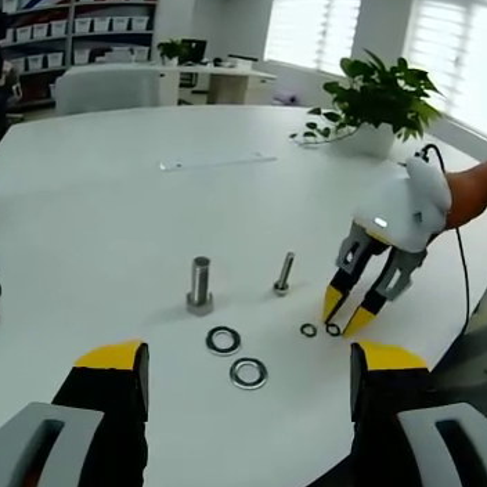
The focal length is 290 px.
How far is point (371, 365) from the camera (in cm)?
8.4
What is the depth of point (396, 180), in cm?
21.0
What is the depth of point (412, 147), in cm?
122.7
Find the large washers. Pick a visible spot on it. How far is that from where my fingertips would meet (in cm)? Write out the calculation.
Where the fingertips would meet: pixel (250, 354), depth ~ 11.6 cm
Large washers: pixel (224, 341), depth ~ 28.6 cm
Ahead = object depth - fingertip depth = 28.6 - 11.6 = 17.0 cm
Right of the fingertips ~ -2.2 cm
Down from the fingertips ~ 7.0 cm
Distance = sqrt(ahead**2 + right**2 + down**2) = sqrt(17.0**2 + (-2.2)**2 + 7.0**2) = 18.5 cm
